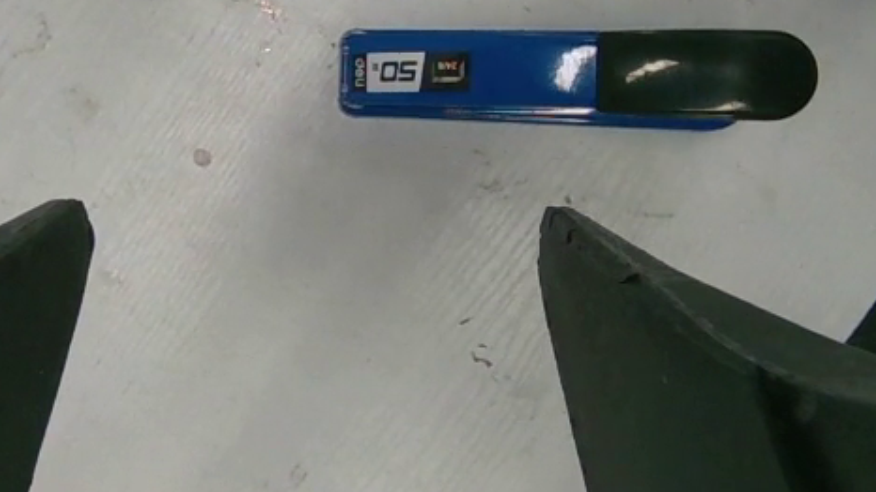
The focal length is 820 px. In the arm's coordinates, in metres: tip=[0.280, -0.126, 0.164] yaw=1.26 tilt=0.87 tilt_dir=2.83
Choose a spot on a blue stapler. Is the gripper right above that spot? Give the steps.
Blue stapler: pixel (617, 79)
Spot straight below the gripper: (329, 165)
Gap right in the image ≈ 0.090 m
Gap up in the image ≈ 0.030 m
Image right, in the arm's axes = (cos(yaw), sin(yaw)) = (cos(1.26), sin(1.26)) = (0.306, 0.952)
Image up, in the arm's axes = (-sin(yaw), cos(yaw)) = (-0.952, 0.306)
Move = gap right × image right + gap up × image up = 0.090 × (0.306, 0.952) + 0.030 × (-0.952, 0.306) = (-0.001, 0.095) m
Goal = tip + move = (0.280, -0.126) + (-0.001, 0.095) = (0.279, -0.031) m
Length of the move = √((-0.001)² + 0.095²) = 0.095 m
Lined up (within 0.02 m)? 0.095 ≥ 0.02, so no
